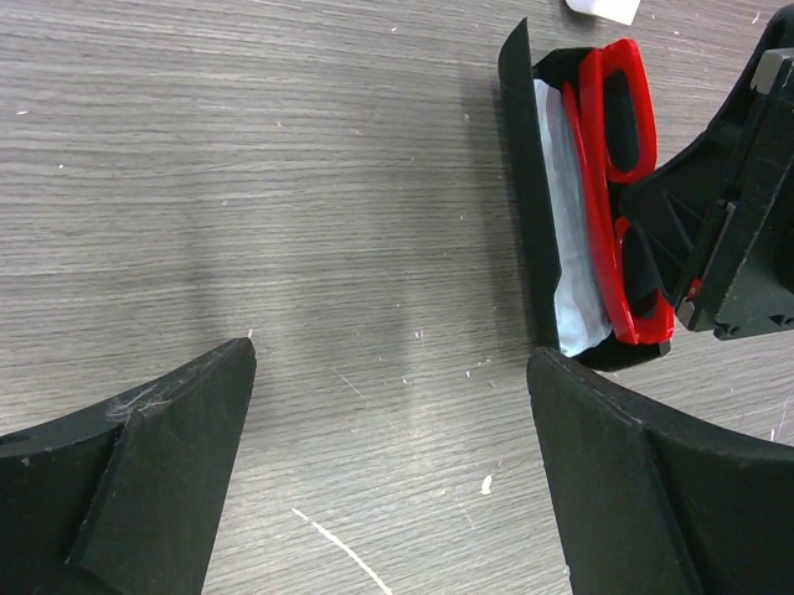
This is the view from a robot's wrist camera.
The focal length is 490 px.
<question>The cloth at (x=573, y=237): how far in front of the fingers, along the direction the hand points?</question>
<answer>3.9 in.</answer>
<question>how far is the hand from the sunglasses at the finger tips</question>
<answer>6.1 in.</answer>
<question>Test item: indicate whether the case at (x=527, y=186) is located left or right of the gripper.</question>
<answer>Right.</answer>
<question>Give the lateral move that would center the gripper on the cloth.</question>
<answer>Right 3.6 in.</answer>
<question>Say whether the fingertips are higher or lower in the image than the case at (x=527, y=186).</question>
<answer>Lower.</answer>
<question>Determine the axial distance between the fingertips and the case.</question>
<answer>4.3 in.</answer>
